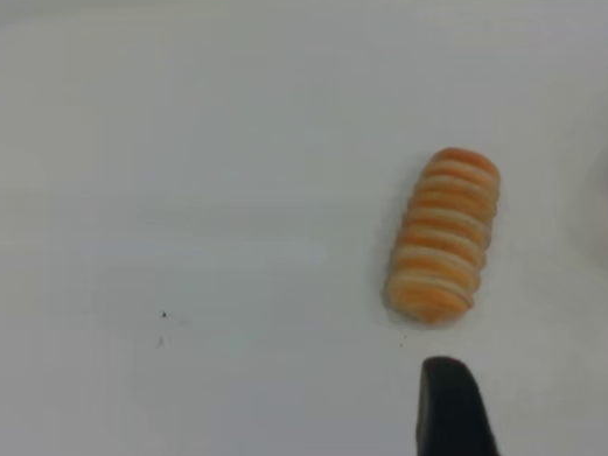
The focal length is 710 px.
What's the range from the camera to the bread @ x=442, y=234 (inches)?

Roughly 19.9 inches from the viewpoint.

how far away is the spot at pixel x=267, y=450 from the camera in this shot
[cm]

I'd estimate 45.5 centimeters.

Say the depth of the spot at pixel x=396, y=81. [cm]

It's roughly 64.1 centimeters from the lens.

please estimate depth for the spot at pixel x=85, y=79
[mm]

Close to 623 millimeters.

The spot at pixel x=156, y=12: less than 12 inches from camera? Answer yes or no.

No.

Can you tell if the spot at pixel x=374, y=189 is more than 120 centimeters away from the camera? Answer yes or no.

No.

